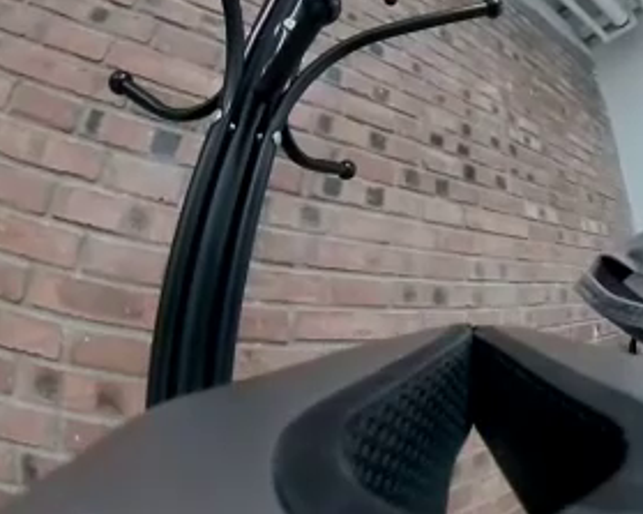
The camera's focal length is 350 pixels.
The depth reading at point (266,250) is 57.9 cm.
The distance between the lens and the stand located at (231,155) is 25.9 cm.
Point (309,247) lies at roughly 60.5 cm from the camera.
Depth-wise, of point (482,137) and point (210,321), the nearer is point (210,321).
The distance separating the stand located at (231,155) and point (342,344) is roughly 41.7 cm.
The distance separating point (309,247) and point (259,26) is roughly 37.3 cm.
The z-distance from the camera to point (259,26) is 28.3 cm.
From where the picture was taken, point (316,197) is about 62.0 cm away.
